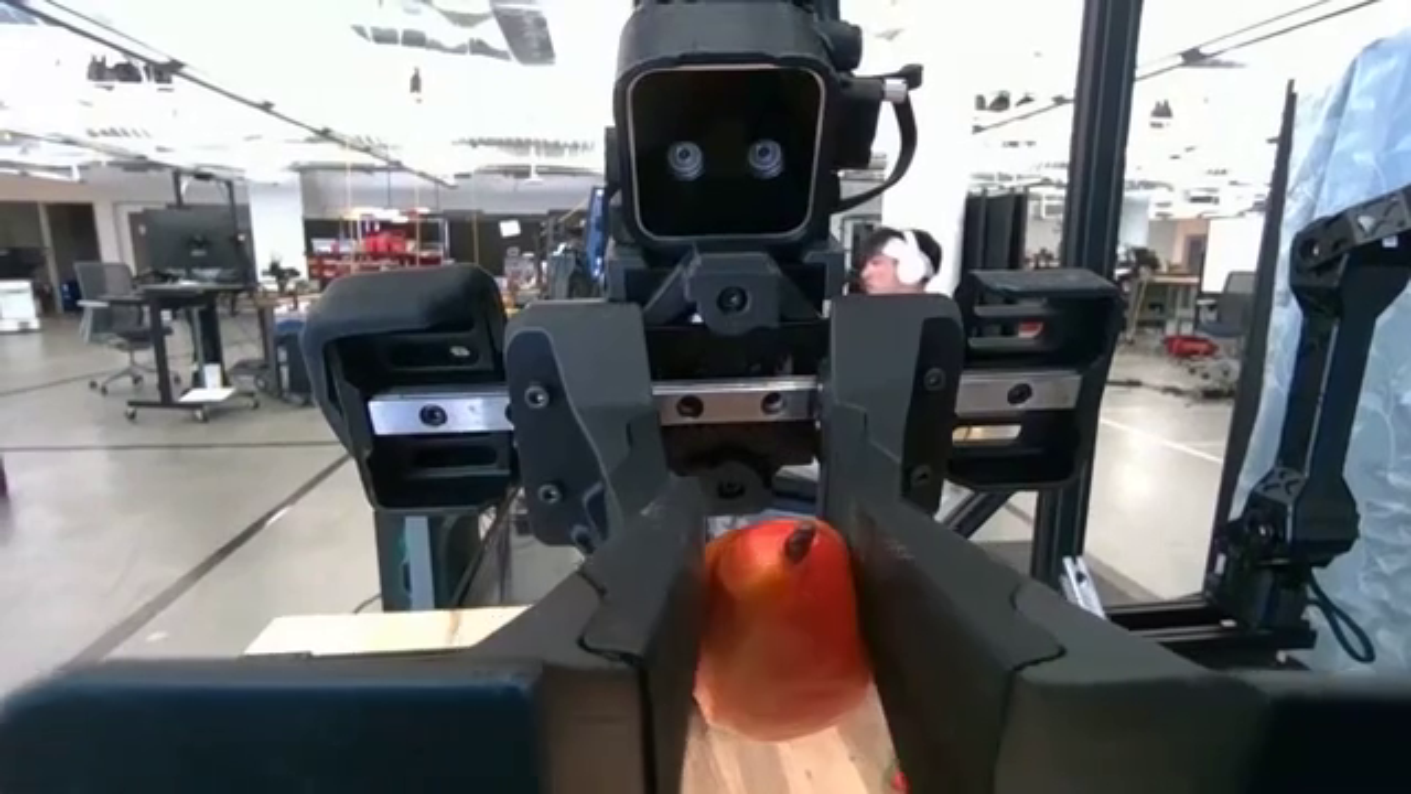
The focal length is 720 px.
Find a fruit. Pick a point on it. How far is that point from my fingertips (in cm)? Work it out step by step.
Where the fingertips would meet: pixel (776, 527), depth ≈ 11.0 cm
Fruit: pixel (781, 671), depth ≈ 9.2 cm
Ahead = object depth − fingertip depth = 9.2 − 11.0 = -1.8 cm
Right of the fingertips ≈ -0.1 cm
Down from the fingertips ≈ 1.6 cm
Distance = √(ahead² + right² + down²) = √((-1.8)² + (-0.1)² + 1.6²) = 2.4 cm
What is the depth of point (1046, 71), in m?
4.56
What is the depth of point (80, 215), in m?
5.13
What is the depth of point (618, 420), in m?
0.14
